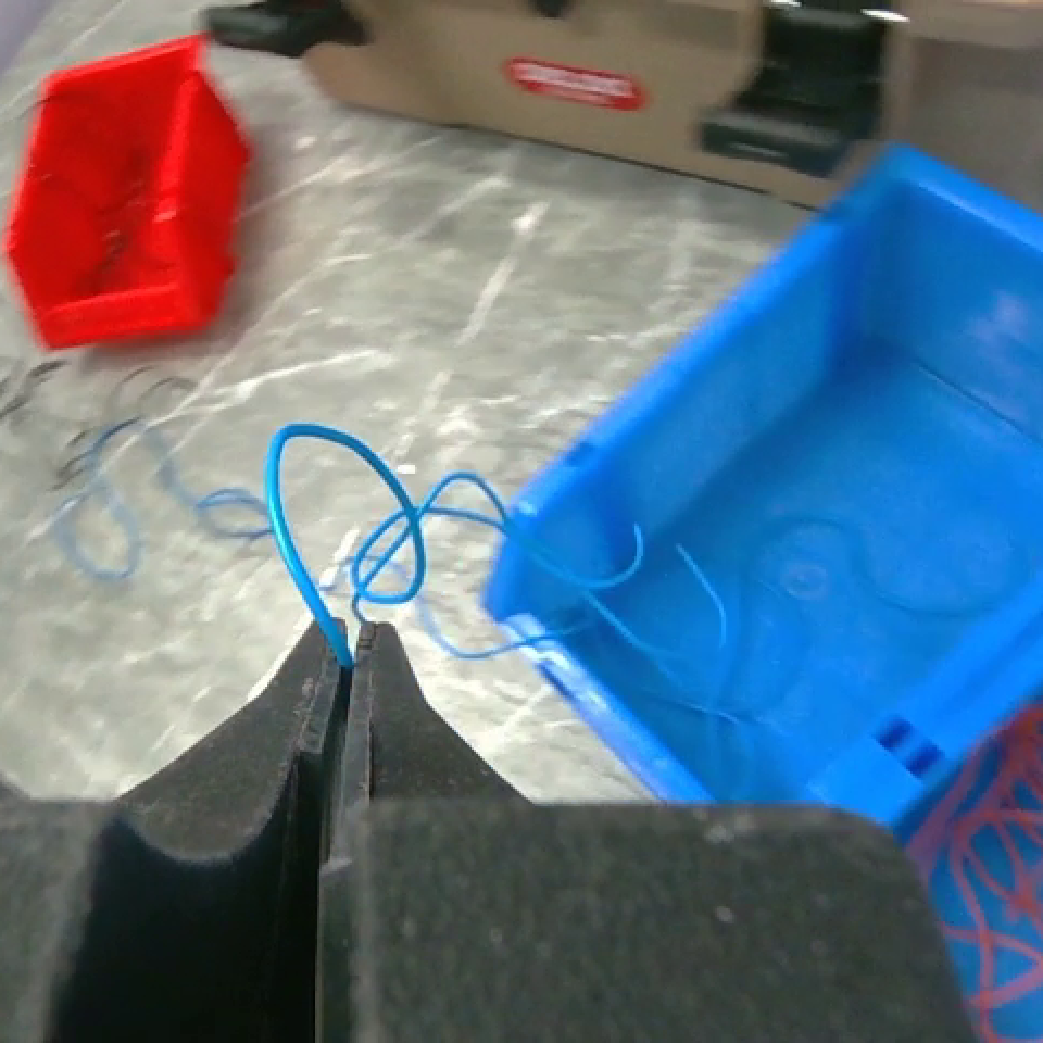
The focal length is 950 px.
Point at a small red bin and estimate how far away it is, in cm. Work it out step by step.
Position in the image: (118, 237)
Edges: (11, 207), (241, 177)
Apparent size = sqrt((241 - 11)^2 + (207 - 177)^2) = 232 px
Physical size ≈ 14.3 cm
Distance = focal length * physical size / apparent size = 950 * 14.3 / 232 = 58.6 cm
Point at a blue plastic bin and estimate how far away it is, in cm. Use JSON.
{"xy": [963, 424], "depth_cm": 41.6}
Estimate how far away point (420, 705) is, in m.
0.103
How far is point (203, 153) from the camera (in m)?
0.570
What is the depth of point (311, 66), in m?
0.587
